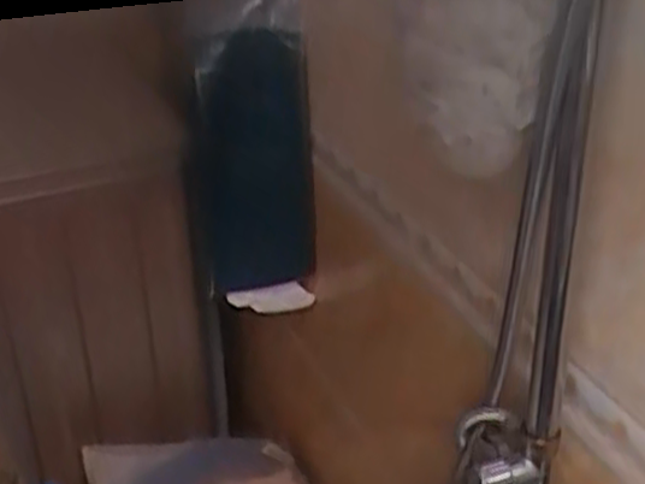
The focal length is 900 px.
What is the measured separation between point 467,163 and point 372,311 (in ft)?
1.98

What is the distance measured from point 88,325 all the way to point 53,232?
152 millimetres

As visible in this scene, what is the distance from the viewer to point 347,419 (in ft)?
4.19

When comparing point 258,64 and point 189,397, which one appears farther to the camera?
point 189,397

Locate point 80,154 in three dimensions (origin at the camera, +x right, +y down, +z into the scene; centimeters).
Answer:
(-36.6, -13.2, 137.3)

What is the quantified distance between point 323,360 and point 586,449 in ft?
2.15

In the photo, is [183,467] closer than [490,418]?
No

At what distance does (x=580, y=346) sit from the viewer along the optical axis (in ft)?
2.24

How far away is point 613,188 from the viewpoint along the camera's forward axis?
590 mm

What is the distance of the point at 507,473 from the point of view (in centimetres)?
63.3

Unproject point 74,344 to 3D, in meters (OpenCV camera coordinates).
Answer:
(-0.366, 0.151, 1.339)

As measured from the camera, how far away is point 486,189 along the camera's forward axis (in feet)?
2.26

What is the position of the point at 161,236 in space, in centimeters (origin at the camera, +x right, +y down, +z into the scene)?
(-22.3, -0.8, 126.1)

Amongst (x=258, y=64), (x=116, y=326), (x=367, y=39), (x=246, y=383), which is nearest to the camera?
(x=367, y=39)

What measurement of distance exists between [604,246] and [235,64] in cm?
56.6

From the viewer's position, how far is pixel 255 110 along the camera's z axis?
1.10m

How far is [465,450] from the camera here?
30.29 inches

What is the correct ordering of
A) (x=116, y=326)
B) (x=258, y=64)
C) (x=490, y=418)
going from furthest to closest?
(x=116, y=326) > (x=258, y=64) > (x=490, y=418)

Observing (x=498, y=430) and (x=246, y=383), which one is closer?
(x=498, y=430)

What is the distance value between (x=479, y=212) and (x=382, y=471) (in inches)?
21.47

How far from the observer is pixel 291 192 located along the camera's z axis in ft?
3.78

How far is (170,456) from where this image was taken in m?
1.37

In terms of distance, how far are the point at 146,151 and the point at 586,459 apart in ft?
2.58
